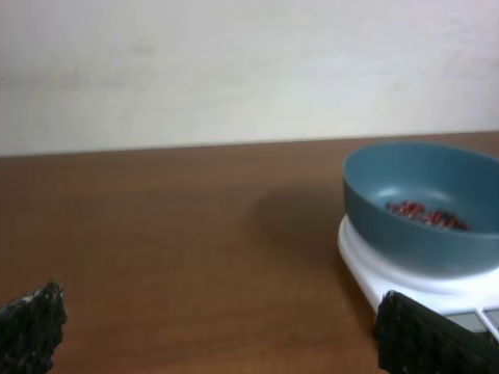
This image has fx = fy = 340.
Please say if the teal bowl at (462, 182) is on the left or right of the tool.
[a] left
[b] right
b
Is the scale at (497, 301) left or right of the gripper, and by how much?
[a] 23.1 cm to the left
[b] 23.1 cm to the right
b
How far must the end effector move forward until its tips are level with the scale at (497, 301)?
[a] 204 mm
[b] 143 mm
b
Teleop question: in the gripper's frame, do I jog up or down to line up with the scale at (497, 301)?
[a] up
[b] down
b
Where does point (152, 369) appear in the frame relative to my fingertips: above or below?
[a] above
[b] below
b
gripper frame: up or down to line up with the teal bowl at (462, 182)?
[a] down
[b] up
a
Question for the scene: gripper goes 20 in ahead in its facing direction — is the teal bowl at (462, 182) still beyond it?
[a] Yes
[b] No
b
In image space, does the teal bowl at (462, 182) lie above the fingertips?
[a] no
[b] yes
b
